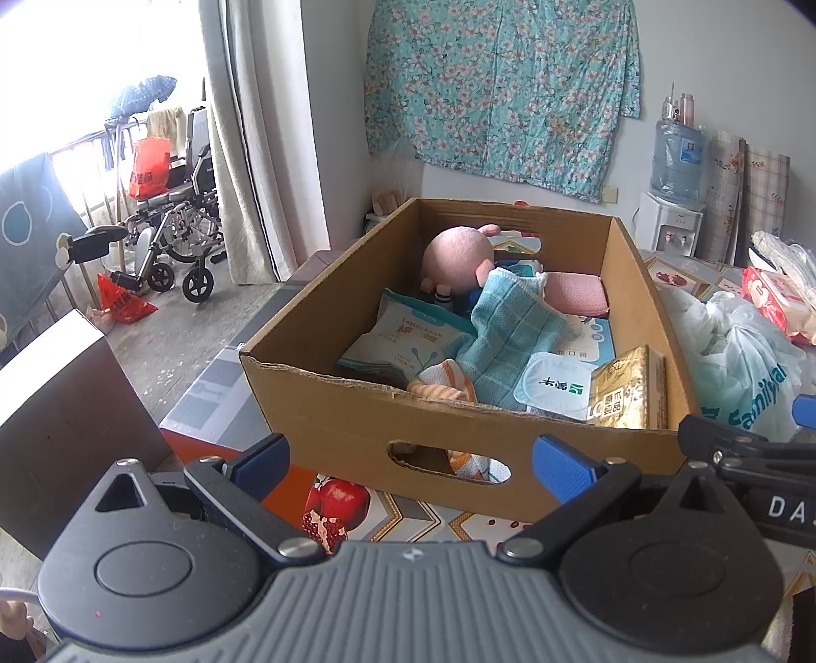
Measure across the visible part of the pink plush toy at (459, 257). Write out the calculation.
Actual span ~ 8.7 cm
Endpoints: (453, 296), (464, 226)
Span in pixels = sqrt((464 - 453)**2 + (296 - 226)**2) = 71 px
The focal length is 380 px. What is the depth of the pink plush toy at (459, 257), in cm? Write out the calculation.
Depth = focal length * actual span / span in pixels = 380 * 8.7 / 71 = 46.6 cm
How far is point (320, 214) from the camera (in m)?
1.589
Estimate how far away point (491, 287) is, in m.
0.370
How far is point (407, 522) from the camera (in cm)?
26.0
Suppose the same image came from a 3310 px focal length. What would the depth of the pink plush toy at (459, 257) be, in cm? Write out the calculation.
Depth = focal length * actual span / span in pixels = 3310 * 8.7 / 71 = 405.6 cm
